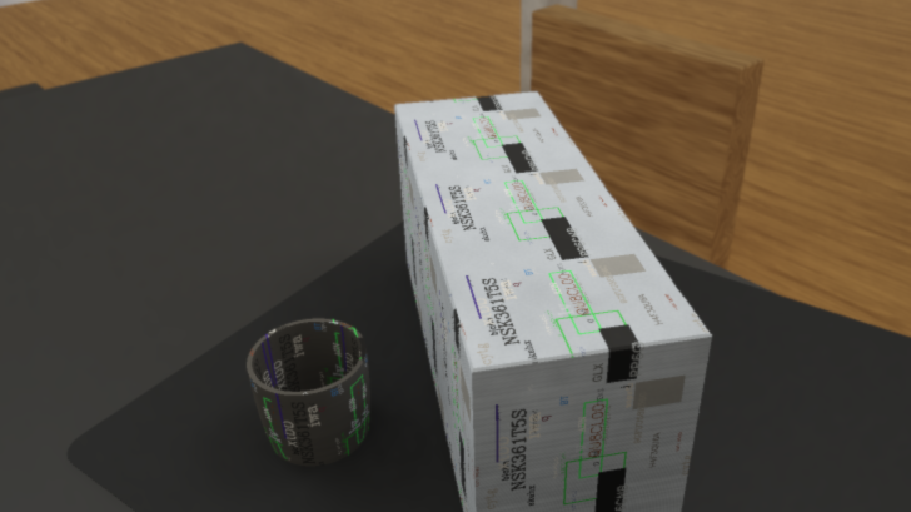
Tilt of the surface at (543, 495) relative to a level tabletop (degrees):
90
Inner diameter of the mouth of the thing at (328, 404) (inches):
2
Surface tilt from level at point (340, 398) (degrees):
89
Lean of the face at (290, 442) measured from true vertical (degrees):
5
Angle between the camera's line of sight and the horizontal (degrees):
33
